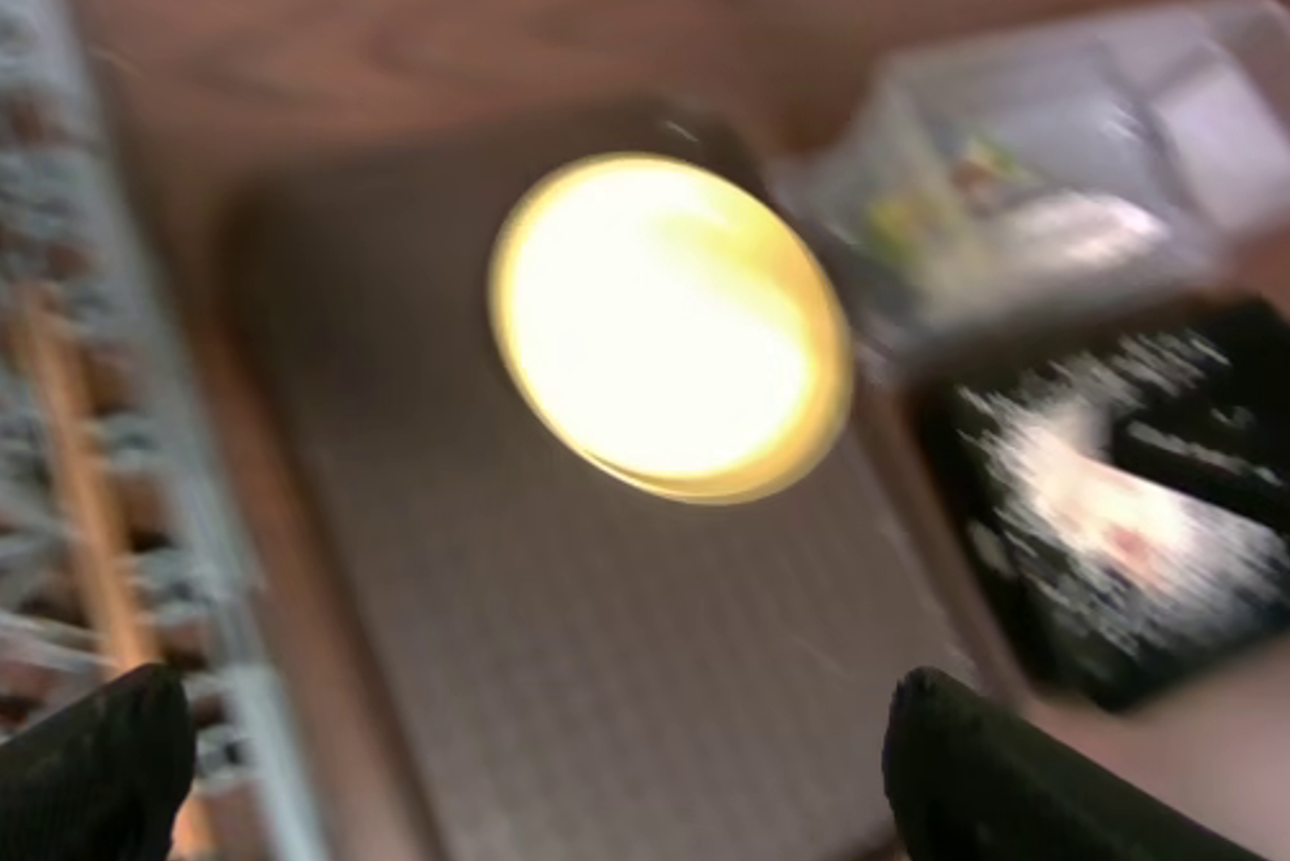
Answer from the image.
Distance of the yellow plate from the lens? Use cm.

44.3 centimetres.

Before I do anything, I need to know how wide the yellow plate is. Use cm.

20.5 centimetres.

